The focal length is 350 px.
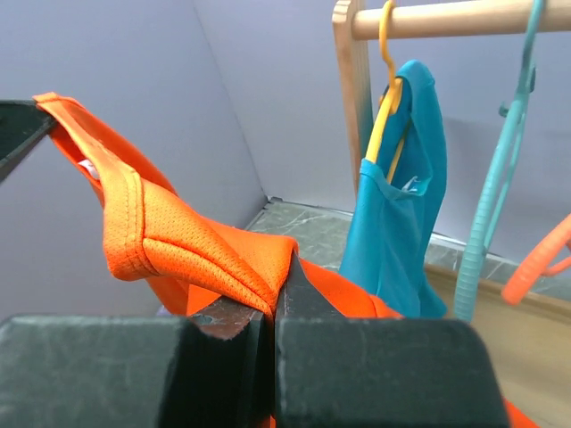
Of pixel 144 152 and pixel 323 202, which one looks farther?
pixel 323 202

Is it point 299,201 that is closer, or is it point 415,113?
point 415,113

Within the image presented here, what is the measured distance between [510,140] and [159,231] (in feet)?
0.99

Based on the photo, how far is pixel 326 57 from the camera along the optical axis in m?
0.69

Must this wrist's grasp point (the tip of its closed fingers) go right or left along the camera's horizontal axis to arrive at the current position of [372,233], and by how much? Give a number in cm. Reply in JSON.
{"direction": "right", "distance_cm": 7.9}

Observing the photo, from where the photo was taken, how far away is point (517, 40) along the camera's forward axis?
50.5 centimetres

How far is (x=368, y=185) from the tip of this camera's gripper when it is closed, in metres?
0.20

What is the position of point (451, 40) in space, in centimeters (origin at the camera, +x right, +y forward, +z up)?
(25.2, 55.1, 27.3)

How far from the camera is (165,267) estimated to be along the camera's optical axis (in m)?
0.10

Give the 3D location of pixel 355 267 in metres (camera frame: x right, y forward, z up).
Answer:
(0.057, 0.317, -0.050)

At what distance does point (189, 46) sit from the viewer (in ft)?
2.57

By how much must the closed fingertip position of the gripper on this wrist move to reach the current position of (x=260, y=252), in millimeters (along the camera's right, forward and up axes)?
(-5, -33, 5)

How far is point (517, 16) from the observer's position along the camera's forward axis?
11.15 inches

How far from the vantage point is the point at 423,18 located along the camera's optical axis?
0.32 meters

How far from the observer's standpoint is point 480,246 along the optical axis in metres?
0.28

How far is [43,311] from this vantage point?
26.01 inches

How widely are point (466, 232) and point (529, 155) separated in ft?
0.79

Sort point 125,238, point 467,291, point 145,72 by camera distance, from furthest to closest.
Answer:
point 145,72
point 467,291
point 125,238

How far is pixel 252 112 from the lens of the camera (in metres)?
0.91

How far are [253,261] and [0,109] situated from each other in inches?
9.54

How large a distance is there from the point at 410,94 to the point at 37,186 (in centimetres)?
62.2

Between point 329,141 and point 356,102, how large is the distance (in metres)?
0.43

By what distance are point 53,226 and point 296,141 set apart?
561 mm

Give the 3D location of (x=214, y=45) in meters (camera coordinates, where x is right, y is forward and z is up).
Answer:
(-0.184, 0.822, 0.393)

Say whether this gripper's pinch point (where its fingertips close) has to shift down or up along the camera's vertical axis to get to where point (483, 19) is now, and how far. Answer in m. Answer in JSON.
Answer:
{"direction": "up", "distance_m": 0.184}

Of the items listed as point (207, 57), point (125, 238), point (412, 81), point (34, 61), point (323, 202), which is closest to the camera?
point (125, 238)

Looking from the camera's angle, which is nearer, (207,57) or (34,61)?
(34,61)
